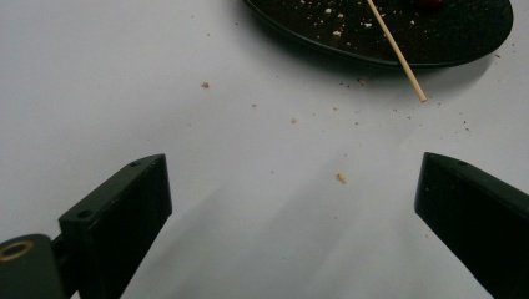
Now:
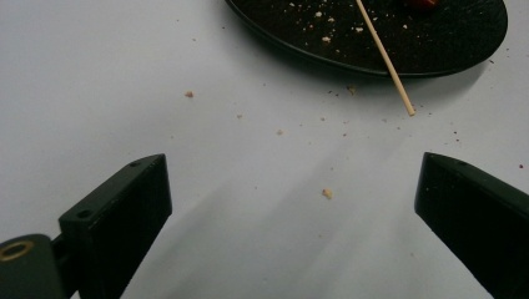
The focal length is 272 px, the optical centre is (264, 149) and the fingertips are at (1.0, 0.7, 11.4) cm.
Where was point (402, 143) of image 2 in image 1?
[412, 132]
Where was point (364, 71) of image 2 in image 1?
[375, 61]
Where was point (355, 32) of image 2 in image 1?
[364, 27]
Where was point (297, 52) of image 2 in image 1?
[309, 44]
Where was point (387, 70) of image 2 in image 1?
[398, 61]
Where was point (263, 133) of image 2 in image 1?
[278, 122]
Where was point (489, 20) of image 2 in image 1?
[495, 15]
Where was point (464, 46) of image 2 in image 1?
[471, 39]
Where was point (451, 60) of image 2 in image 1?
[458, 52]
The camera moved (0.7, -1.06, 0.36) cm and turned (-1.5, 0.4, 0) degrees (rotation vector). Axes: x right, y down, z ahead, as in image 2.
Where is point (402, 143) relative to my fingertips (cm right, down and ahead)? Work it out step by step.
Match in image 1: (412, 132)
Lens distortion: small
Corrected for the turn = (412, 132) rotated by (1.5, -0.4, 0) degrees = (410, 125)
Shift in y = 125 − 143 = -18 px
Pixels from centre = 125 − 149 = -24 px
Depth = (focal length × move down − pixels from centre × move ahead) / shift = (272 × (-1.06) − (-24) × 0.36) / (-18) = (-288.32 − (-8.64)) / (-18) = -279.68 / (-18) = 15.5 cm
Right of the camera = (x − centre x) × depth / focal length = (402 − 264) × 15.5 / 272 = 7.9 cm
Down from the camera = (y − centre y) × depth / focal length = (143 − 149) × 15.5 / 272 = -0.3 cm
Offset = (right, down, depth) − fingertips = (7.9, -0.3, 15.5) − (1.0, 0.7, 11.4) = (6.9, -1.0, 4.1) cm
Between the fingers? no
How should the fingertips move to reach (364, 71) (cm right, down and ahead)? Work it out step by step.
Match in image 1: (375, 61)
Lens distortion: small
Corrected for the turn = (375, 61) rotated by (1.5, -0.4, 0) degrees = (374, 53)
Shift in y = 53 − 71 = -18 px
Pixels from centre = 53 − 149 = -96 px
Depth = (focal length × move down − pixels from centre × move ahead) / shift = (272 × (-1.06) − (-96) × 0.36) / (-18) = (-288.32 − (-34.56)) / (-18) = -253.76 / (-18) = 14.1 cm
Right of the camera = (x − centre x) × depth / focal length = (364 − 264) × 14.1 / 272 = 5.2 cm
Down from the camera = (y − centre y) × depth / focal length = (71 − 149) × 14.1 / 272 = -4.0 cm
Offset = (right, down, depth) − fingertips = (5.2, -4.0, 14.1) − (1.0, 0.7, 11.4) = (4.2, -4.7, 2.7) cm
Between the fingers? no
